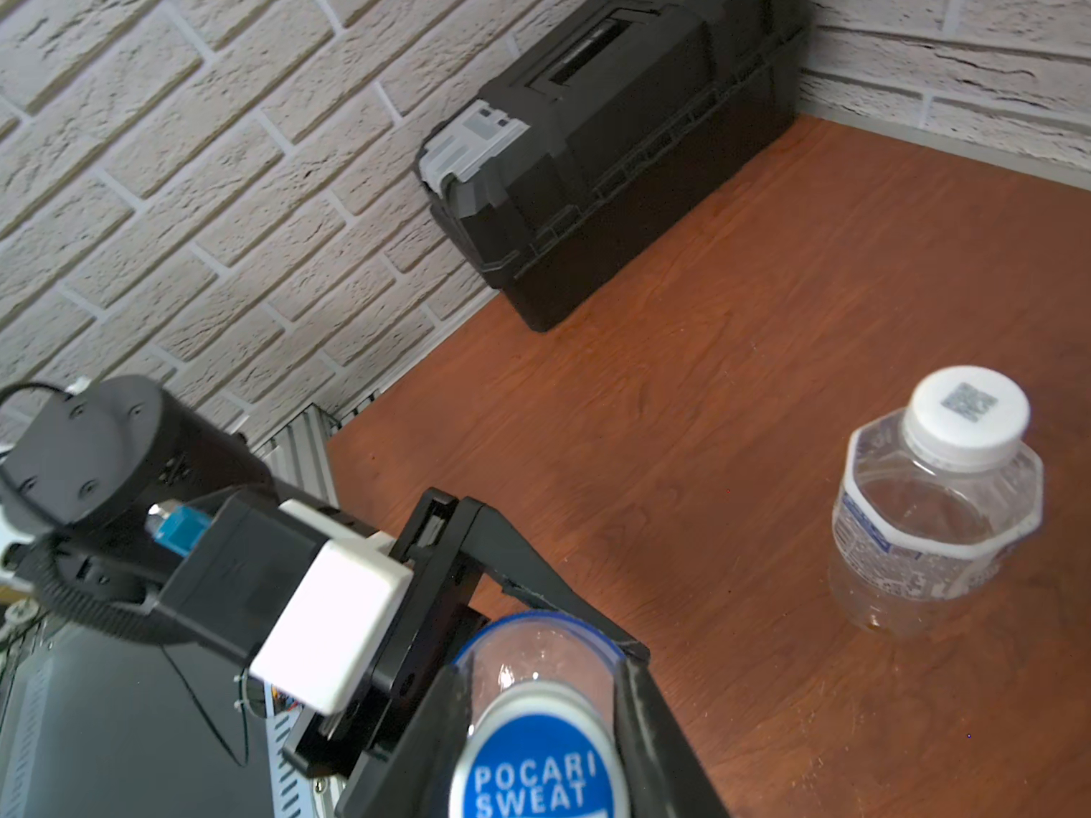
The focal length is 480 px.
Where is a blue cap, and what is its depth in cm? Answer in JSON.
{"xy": [538, 791], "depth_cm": 6.8}
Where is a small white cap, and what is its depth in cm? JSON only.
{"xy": [964, 423], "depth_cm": 15.5}
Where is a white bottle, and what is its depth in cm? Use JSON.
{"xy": [940, 498], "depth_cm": 17.5}
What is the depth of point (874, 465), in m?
0.196
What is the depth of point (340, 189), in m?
0.558
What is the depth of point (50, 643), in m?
0.663
